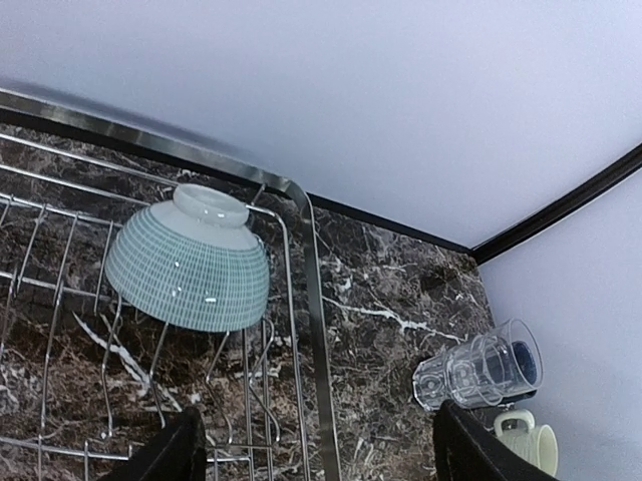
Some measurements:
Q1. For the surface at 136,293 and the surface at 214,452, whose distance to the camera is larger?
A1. The surface at 214,452

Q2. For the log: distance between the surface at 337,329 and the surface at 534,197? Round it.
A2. Approximately 18 inches

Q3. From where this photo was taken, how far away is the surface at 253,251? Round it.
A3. Approximately 8 inches

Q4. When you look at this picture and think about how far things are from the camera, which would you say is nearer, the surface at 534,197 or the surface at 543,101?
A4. The surface at 543,101

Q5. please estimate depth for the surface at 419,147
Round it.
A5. Approximately 16 inches

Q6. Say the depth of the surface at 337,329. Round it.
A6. Approximately 14 inches

